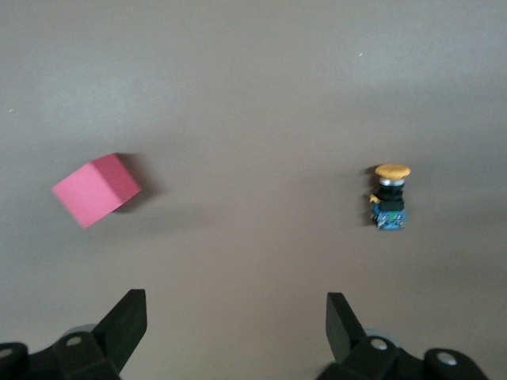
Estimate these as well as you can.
1. Depth estimate for the red foam cube at (103, 185), please.
~13.5 in
2. How long do you think the red foam cube at (103, 185) is?
~3.3 in
3. Looking at the picture, what's the actual width of the red foam cube at (103, 185)?
~2.2 in
